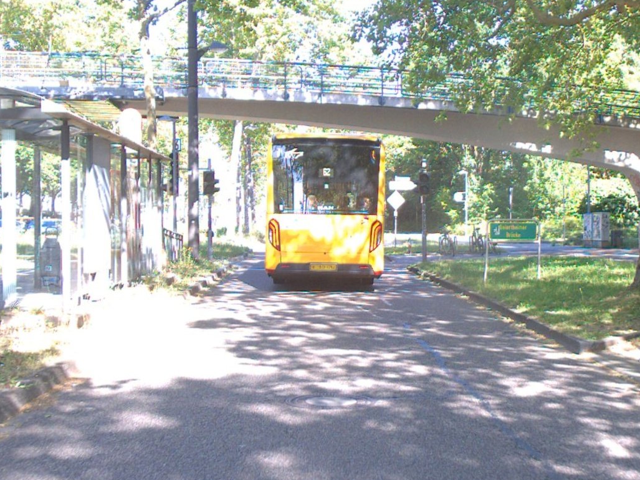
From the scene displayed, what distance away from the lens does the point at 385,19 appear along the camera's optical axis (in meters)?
22.1

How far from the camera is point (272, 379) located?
9.66 meters

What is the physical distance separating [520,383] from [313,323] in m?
5.73

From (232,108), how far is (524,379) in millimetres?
26943

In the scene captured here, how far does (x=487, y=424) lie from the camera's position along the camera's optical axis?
296 inches

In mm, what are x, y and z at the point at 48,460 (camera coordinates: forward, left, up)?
(6449, 1716, -1330)

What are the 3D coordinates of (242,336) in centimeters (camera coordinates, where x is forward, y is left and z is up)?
(1322, 102, -120)

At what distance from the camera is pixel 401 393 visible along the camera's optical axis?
890 centimetres

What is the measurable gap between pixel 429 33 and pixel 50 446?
20263mm

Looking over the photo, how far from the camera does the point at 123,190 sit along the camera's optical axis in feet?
55.2

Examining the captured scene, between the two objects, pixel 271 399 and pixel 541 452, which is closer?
pixel 541 452

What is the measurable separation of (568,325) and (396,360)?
304 centimetres

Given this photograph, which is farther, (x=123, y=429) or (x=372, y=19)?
(x=372, y=19)

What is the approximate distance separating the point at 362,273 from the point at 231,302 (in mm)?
3728

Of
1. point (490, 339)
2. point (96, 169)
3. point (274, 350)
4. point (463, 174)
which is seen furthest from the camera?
point (463, 174)

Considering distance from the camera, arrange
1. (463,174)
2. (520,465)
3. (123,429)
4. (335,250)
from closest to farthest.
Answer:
(520,465) < (123,429) < (335,250) < (463,174)

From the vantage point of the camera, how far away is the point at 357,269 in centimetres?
2092

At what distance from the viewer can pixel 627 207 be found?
67.5m

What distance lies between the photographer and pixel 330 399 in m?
8.68

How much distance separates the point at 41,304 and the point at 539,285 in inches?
362

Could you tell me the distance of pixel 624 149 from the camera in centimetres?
3710

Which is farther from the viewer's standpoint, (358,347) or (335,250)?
(335,250)

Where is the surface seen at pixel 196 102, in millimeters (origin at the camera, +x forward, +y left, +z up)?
(29221, 3564, 3796)
